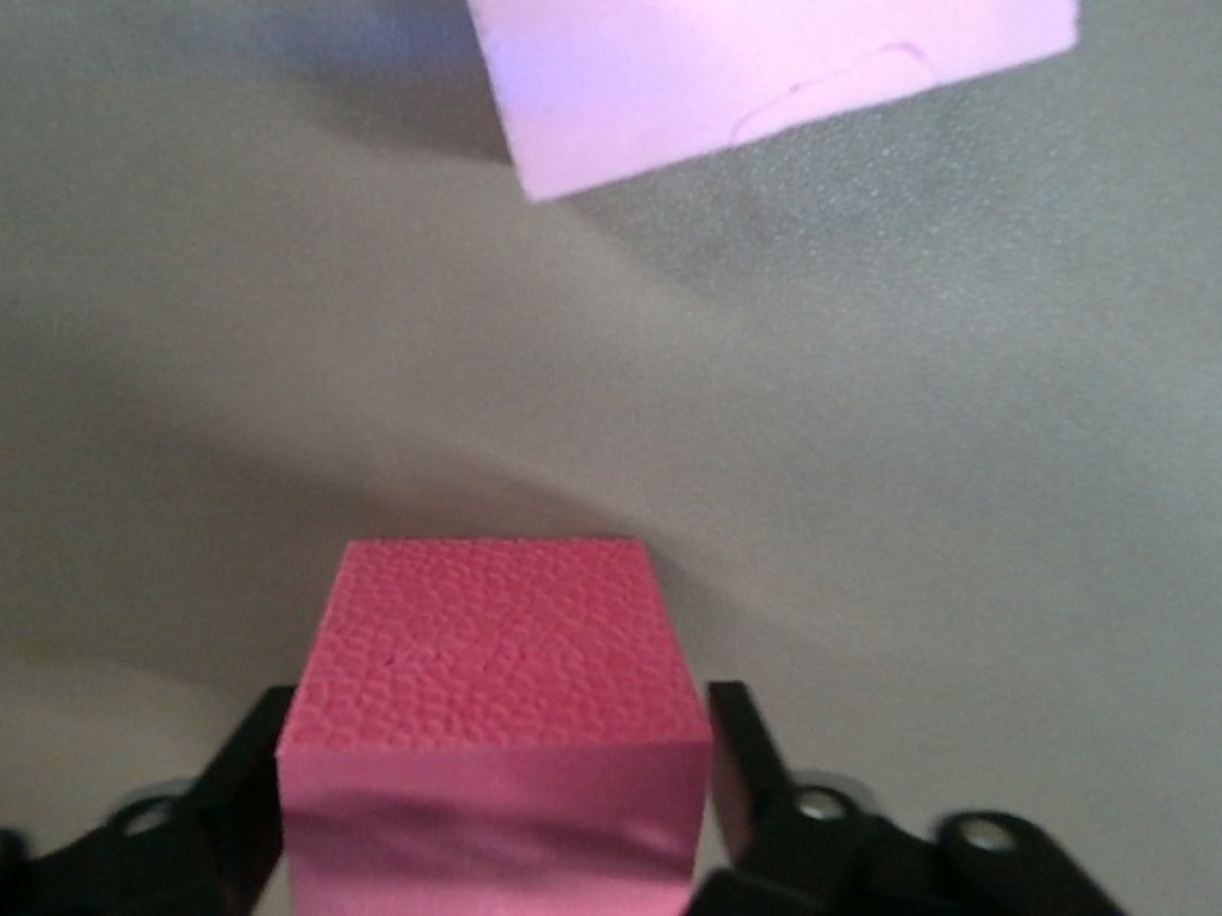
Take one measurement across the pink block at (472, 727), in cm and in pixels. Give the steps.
Actual size: about 5.8 cm
Opposite edges: (285, 727), (709, 727)
Size in the image = 709 - 285 = 424 px
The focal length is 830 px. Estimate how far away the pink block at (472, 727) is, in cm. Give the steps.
Depth = focal length * actual size / size in the image = 830 * 5.8 / 424 = 11.4 cm
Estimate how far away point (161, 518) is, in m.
0.158
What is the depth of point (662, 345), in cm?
15.5
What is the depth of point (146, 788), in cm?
17.8
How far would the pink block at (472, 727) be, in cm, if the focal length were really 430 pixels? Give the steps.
Depth = focal length * actual size / size in the image = 430 * 5.8 / 424 = 5.9 cm
